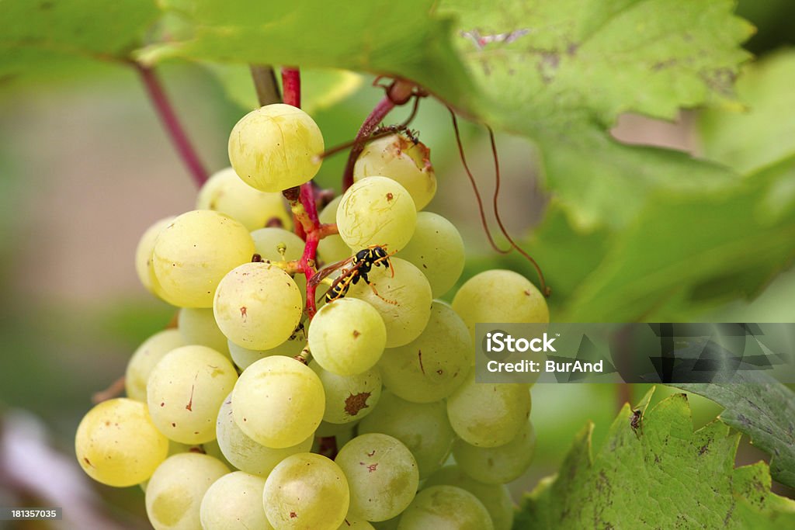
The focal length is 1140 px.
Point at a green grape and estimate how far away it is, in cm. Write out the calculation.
Pixel: (199, 256)
Edge pixels: (164, 291), (234, 220)
Apparent size = sqrt((234 - 164)^2 + (291 - 220)^2) = 100 px
Actual size: about 1.7 cm
Distance = focal length * actual size / apparent size = 1140 * 1.7 / 100 = 19.4 cm
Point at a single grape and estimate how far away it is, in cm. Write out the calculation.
Pixel: (430, 359)
Edge pixels: (397, 395), (463, 323)
Apparent size = sqrt((463 - 397)^2 + (395 - 323)^2) = 98 px
Actual size: about 1.7 cm
Distance = focal length * actual size / apparent size = 1140 * 1.7 / 98 = 19.8 cm
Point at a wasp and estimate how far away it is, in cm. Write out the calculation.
Pixel: (355, 271)
Edge pixels: (312, 285), (394, 253)
Apparent size = sqrt((394 - 312)^2 + (285 - 253)^2) = 88 px
Actual size: about 1.4 cm
Distance = focal length * actual size / apparent size = 1140 * 1.4 / 88 = 18.1 cm
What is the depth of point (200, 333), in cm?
20.6
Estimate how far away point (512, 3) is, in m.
0.221
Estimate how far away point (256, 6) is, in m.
0.167
